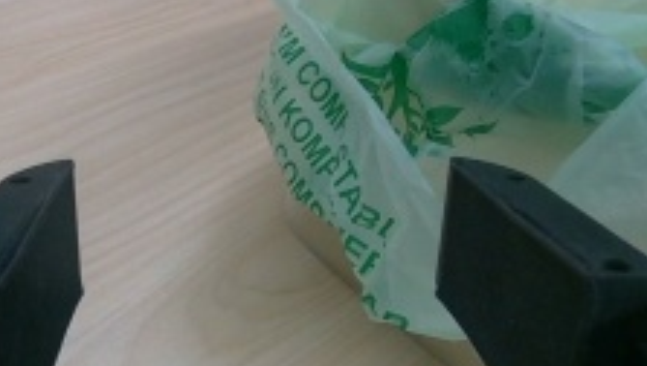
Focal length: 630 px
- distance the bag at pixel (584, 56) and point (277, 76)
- Approximately 3.7 inches
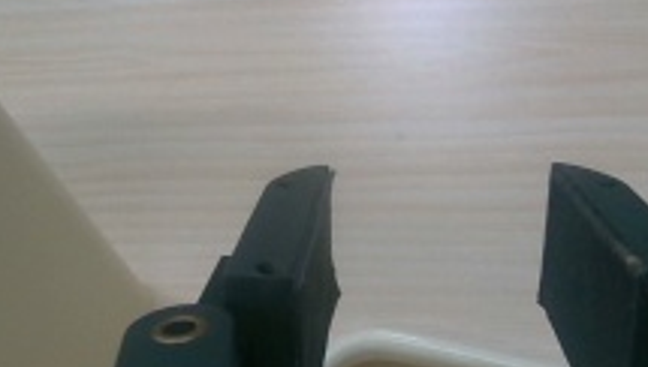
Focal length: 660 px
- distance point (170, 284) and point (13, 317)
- Approximately 3.8 inches
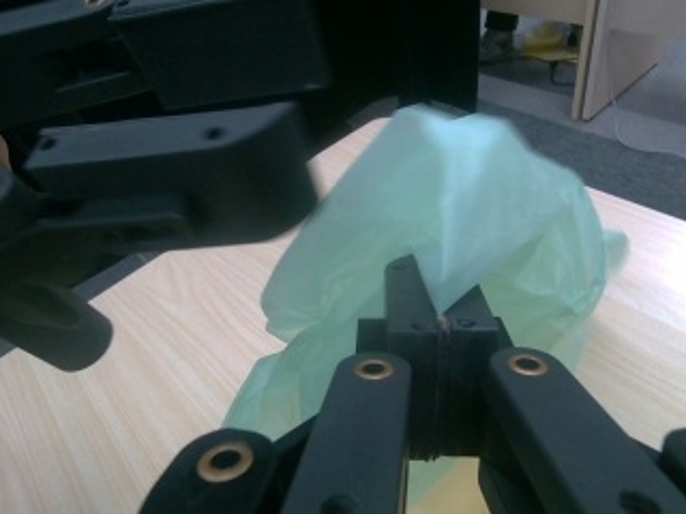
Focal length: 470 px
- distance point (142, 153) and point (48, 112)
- Approximately 2.8 inches
